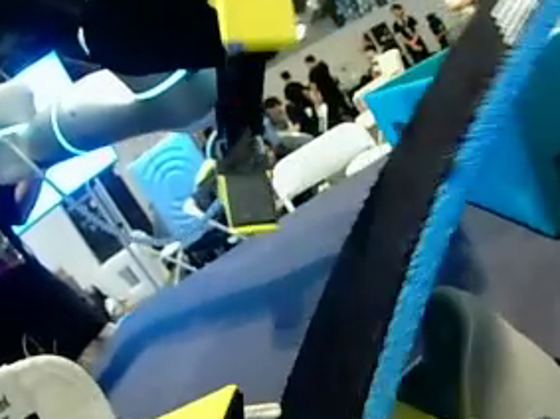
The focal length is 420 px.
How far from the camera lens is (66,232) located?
4.215 meters

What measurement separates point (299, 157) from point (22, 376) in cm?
155.6

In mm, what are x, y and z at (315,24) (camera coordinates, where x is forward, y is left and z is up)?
(6671, -579, 3196)

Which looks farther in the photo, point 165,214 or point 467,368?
point 165,214

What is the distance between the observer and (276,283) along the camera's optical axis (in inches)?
21.59

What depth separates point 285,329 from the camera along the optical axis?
41.7cm

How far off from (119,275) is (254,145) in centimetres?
468.8

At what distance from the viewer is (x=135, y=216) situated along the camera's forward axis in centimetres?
438.1

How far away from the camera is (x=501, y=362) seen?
9.4 centimetres

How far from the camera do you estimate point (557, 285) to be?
0.231 metres

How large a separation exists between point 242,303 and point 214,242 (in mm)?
2699

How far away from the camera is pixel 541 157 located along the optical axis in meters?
0.255

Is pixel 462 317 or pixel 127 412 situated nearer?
pixel 462 317

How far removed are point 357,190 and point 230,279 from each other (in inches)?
10.42

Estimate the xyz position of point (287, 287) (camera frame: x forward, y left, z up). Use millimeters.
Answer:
(512, -10, -97)

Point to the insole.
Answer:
(402,248)

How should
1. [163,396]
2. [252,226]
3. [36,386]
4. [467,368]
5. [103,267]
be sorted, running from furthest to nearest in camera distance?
[103,267]
[163,396]
[252,226]
[36,386]
[467,368]

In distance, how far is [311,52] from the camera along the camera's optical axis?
647.5 centimetres
